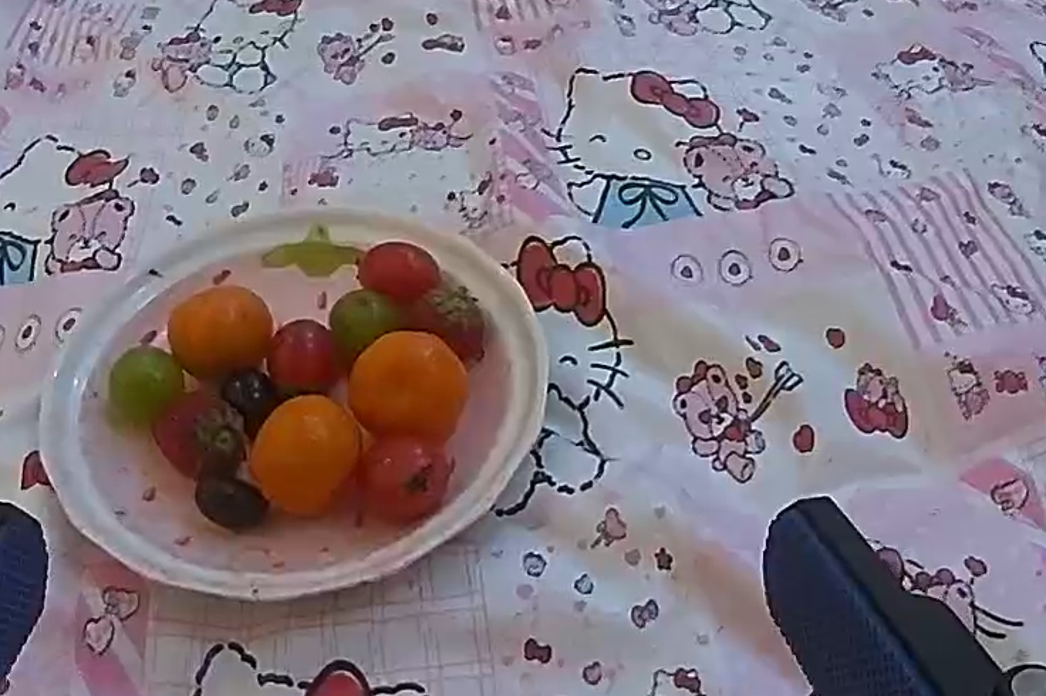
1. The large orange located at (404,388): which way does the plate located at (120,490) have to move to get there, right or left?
Right
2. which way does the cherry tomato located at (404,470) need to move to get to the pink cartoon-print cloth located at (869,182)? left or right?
Right
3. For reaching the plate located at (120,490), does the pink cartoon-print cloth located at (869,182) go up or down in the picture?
Down
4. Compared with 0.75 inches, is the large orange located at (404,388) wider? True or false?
True
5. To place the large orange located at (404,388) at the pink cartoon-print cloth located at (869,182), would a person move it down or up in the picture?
Up
